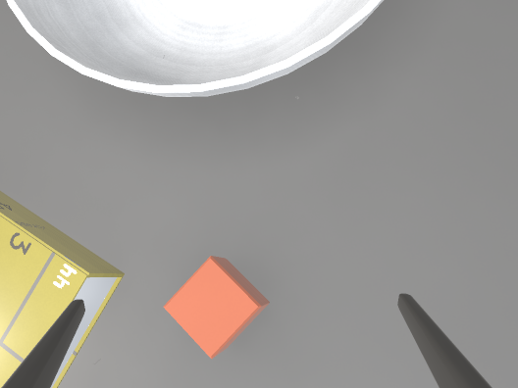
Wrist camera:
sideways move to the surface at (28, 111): left 112 mm
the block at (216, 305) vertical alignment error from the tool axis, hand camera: down 20 mm
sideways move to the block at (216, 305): left 9 mm
